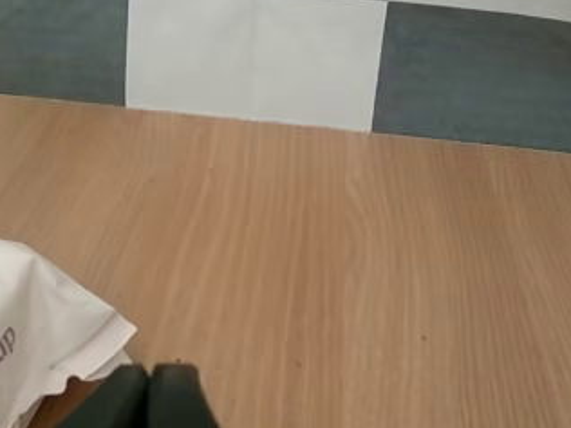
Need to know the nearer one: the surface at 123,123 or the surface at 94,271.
the surface at 94,271
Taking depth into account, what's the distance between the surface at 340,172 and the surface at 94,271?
0.156m
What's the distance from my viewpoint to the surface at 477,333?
0.311m
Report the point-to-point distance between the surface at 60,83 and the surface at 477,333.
0.295m
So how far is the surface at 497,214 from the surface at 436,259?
0.059m
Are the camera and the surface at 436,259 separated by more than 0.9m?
no
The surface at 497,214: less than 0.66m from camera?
yes
